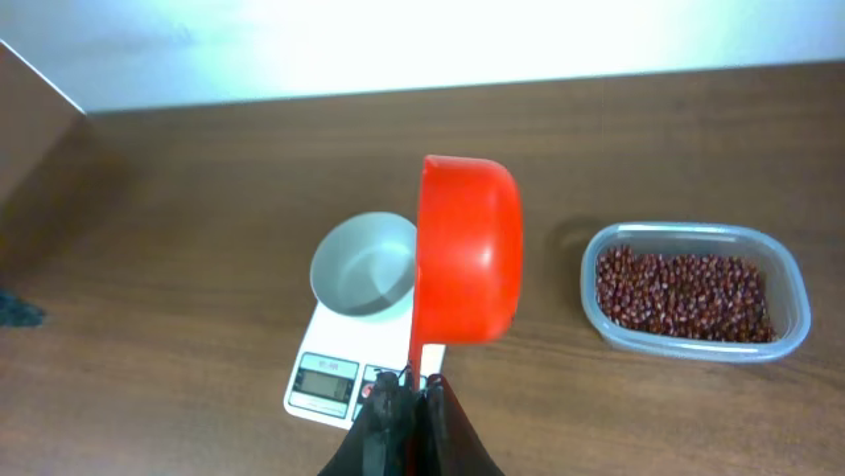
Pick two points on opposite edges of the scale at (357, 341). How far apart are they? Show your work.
Actual size: about 21.9 cm
Edges: (336, 426), (380, 213)
Apparent size = sqrt((380 - 336)^2 + (426 - 213)^2) = 217 px
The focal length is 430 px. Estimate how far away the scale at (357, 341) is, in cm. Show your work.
Distance = focal length * actual size / apparent size = 430 * 21.9 / 217 = 43.4 cm
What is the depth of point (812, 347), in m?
0.372
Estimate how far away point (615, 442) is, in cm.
36.7
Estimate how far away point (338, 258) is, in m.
0.473
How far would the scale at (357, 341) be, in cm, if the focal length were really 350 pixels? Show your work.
Distance = focal length * actual size / apparent size = 350 * 21.9 / 217 = 35.3 cm
